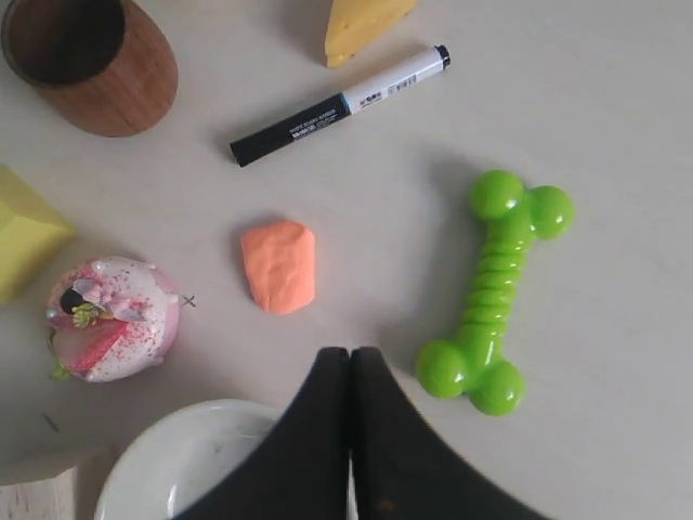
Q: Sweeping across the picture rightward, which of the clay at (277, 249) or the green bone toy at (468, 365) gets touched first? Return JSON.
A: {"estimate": "the clay"}
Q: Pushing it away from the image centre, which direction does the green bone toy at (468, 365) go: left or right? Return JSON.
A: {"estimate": "right"}
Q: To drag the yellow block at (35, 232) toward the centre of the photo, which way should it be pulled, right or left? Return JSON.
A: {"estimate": "right"}
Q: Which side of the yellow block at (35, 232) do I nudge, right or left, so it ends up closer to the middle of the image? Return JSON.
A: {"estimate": "left"}
